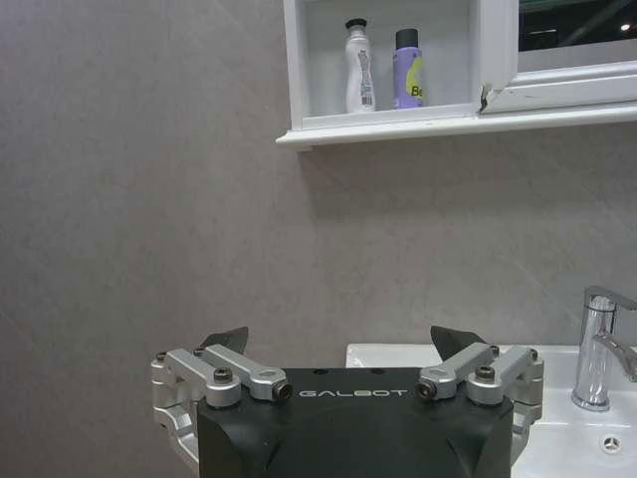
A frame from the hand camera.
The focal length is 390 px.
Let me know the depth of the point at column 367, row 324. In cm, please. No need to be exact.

73 cm

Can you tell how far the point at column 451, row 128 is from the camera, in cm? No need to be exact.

53 cm

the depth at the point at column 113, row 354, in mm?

850 mm

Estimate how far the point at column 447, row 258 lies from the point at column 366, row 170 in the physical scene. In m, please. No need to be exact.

0.21 m

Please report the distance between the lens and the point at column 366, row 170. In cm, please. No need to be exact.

68 cm

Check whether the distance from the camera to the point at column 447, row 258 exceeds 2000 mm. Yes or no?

no

